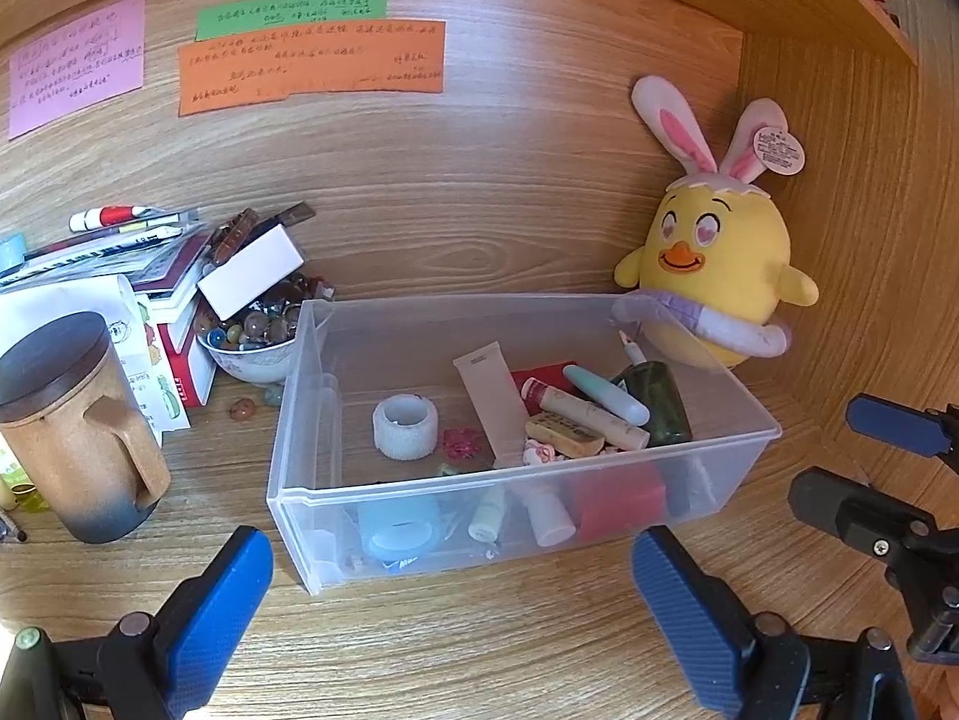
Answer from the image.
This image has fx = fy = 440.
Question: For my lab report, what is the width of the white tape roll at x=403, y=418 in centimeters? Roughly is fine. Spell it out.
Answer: Four centimetres

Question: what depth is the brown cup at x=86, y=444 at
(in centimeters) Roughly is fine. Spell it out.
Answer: Seventeen centimetres

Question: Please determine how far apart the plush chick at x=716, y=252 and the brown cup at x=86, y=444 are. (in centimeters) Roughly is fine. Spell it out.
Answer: Forty-four centimetres

